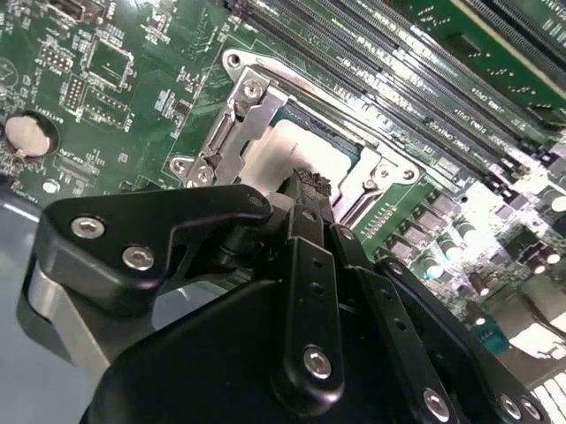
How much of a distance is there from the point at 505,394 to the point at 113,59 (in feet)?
0.578

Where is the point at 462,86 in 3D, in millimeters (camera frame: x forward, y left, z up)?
(143, -75, 51)

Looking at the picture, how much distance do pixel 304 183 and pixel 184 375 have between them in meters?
0.102

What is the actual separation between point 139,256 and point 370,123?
0.384 ft

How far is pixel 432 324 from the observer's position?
0.099 m

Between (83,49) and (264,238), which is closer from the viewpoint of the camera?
(264,238)

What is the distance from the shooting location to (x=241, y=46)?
143 mm

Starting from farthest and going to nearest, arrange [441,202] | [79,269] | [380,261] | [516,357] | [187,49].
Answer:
[516,357] > [441,202] > [187,49] > [380,261] > [79,269]

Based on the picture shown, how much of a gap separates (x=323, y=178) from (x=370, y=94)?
4.1 cm

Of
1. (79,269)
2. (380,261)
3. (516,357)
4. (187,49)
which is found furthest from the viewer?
(516,357)

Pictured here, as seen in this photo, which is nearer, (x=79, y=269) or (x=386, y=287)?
(x=79, y=269)

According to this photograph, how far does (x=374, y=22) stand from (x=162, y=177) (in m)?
0.117

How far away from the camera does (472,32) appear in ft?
0.368

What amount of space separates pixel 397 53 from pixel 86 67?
0.131 meters

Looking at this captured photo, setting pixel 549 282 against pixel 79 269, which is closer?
pixel 79 269

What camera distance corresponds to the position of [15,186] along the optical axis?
180 millimetres

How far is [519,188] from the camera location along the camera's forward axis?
0.150 m

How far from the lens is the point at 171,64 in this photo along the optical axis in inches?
5.80

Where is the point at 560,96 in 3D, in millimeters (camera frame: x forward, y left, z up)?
(116, -93, 38)

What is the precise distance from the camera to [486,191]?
0.552 ft

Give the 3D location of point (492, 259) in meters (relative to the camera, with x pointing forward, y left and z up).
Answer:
(0.186, -0.113, -0.026)

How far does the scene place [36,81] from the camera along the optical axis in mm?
154

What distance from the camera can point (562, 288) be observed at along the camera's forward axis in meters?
0.175
